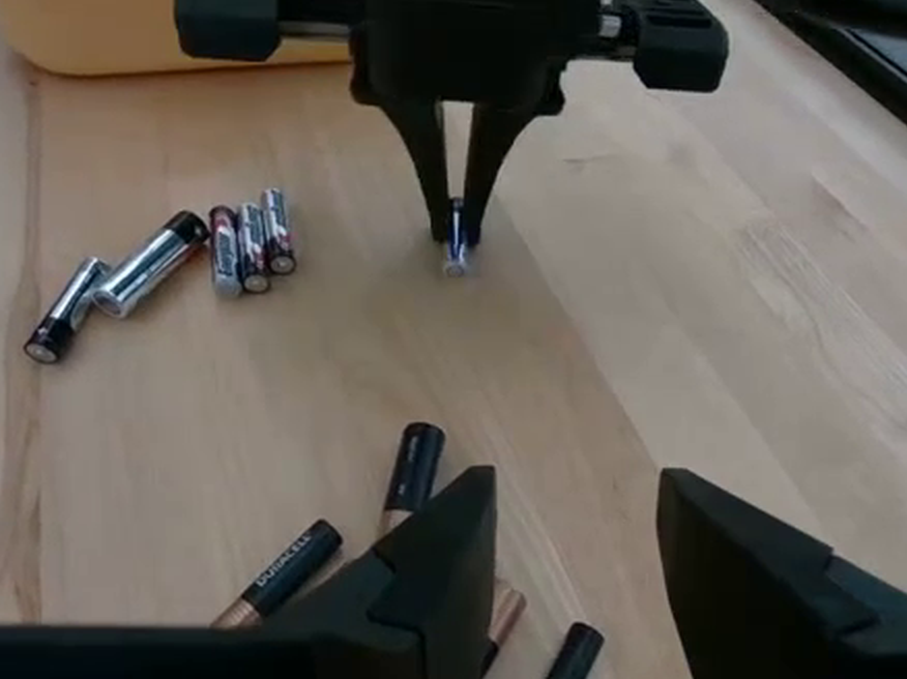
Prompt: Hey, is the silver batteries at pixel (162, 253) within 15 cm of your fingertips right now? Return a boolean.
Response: false

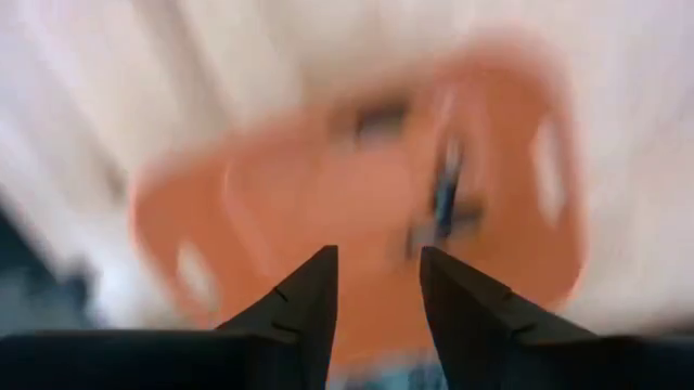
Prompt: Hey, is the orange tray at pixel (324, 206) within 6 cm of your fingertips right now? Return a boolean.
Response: false

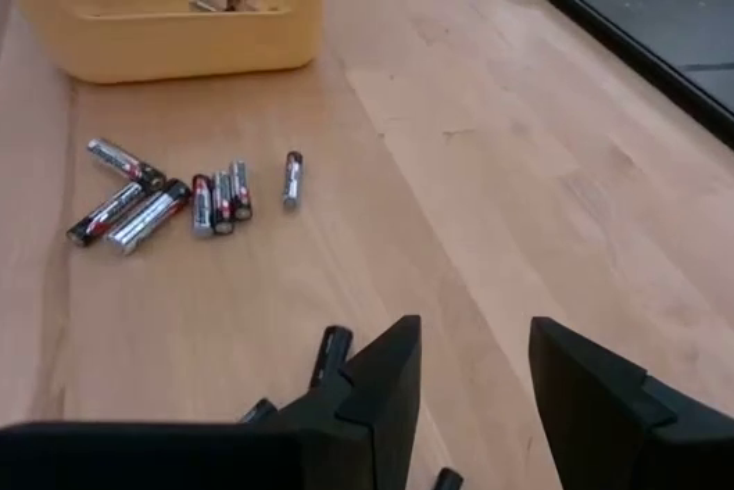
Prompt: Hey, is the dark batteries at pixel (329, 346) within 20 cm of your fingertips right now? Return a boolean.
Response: true

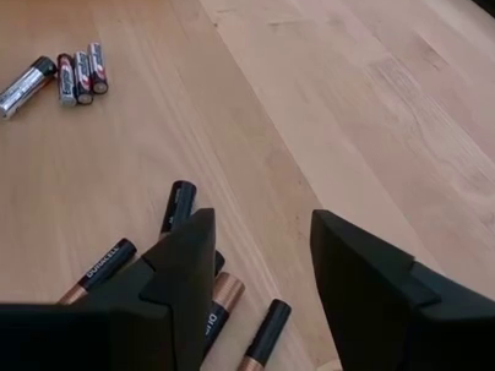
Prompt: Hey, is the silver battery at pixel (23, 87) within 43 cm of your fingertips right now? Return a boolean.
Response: true

